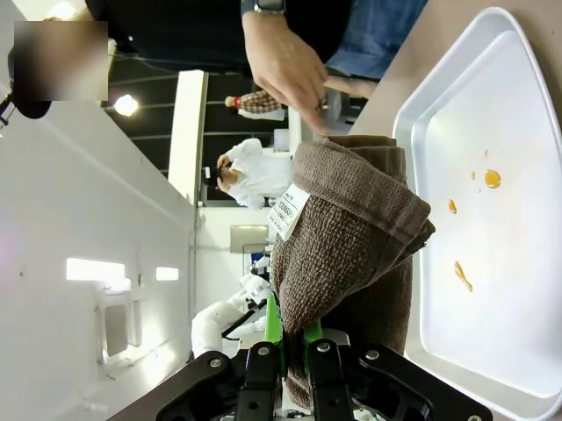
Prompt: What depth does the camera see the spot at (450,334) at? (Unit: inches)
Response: 13.0 in

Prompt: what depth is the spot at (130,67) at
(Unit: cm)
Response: 512.0 cm

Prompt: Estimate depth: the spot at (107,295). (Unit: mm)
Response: 2730 mm

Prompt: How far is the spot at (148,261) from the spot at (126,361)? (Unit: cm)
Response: 137.1 cm

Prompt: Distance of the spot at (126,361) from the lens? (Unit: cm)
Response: 289.8 cm

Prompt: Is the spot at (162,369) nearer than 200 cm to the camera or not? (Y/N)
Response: N

